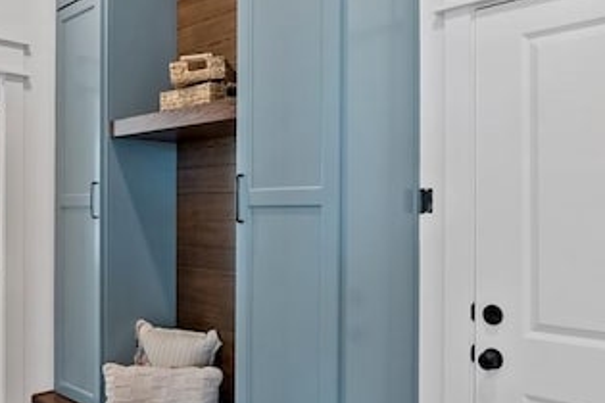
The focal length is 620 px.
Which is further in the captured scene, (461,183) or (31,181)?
(31,181)

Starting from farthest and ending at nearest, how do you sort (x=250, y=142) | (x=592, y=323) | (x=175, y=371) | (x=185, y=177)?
(x=185, y=177) > (x=175, y=371) > (x=250, y=142) > (x=592, y=323)

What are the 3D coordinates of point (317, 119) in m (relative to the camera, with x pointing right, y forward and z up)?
(0.04, 1.82, 0.24)

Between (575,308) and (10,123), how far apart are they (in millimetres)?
2479

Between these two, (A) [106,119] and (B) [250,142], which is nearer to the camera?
(B) [250,142]

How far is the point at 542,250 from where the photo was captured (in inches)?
70.8

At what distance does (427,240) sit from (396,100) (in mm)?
467

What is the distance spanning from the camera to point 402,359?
78.8 inches

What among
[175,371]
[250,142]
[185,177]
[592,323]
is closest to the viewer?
[592,323]

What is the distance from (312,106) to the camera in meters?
1.84

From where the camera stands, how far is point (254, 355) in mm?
2004

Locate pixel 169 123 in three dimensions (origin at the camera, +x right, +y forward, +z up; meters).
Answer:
(-0.53, 2.43, 0.31)

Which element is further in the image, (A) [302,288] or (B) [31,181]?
(B) [31,181]

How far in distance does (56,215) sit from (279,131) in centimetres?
156

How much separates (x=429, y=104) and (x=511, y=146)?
313mm

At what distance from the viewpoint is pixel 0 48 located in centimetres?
281

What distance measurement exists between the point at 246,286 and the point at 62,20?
5.81 ft

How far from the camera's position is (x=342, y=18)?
177 centimetres

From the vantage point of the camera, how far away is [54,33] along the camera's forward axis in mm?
2988

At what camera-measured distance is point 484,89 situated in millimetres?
1898

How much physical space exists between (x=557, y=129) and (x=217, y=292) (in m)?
1.61

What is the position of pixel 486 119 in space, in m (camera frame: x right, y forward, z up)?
(0.56, 1.89, 0.25)

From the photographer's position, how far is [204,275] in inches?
111
